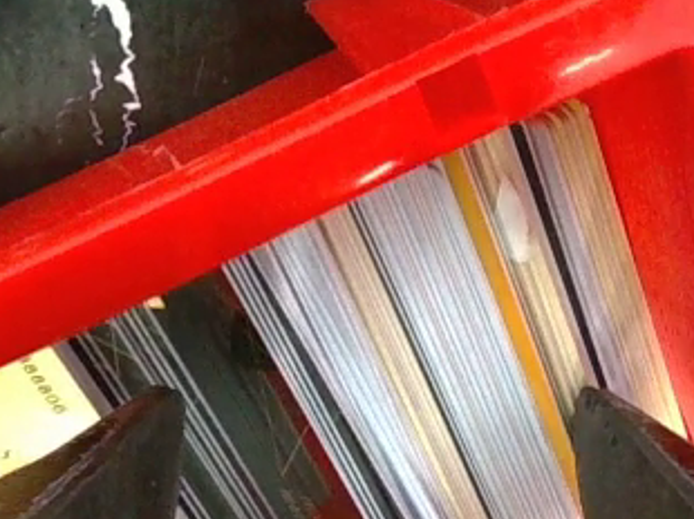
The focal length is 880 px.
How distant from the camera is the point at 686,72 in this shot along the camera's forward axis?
0.10m

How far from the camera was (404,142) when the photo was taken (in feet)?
0.29

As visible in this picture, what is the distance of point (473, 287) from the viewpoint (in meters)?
0.13

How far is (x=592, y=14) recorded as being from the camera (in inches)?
3.48

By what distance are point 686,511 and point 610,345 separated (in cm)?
5.3

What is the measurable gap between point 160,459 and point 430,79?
0.07 meters

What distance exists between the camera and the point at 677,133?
10.6 cm

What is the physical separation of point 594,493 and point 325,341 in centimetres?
4.7

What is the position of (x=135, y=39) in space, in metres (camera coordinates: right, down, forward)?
(-0.037, -0.039, 0.159)

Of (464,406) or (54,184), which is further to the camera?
(54,184)

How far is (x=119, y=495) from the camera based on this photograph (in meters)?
0.11

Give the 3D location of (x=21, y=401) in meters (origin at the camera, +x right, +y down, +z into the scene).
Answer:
(-0.057, 0.025, 0.156)

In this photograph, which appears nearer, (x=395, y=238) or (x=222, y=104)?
(x=395, y=238)

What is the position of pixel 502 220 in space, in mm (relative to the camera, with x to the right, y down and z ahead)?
(23, -6, 127)

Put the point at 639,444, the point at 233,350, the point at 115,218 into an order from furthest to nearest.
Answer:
the point at 233,350 → the point at 639,444 → the point at 115,218

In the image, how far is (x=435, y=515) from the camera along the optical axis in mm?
144

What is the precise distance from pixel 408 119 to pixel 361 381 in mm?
54

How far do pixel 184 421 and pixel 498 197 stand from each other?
64 millimetres

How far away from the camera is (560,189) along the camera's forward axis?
5.04 inches

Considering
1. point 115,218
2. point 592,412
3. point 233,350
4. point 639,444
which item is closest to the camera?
point 115,218

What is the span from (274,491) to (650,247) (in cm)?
8.4

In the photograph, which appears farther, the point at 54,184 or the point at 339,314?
the point at 54,184

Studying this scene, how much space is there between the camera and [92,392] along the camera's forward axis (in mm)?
154
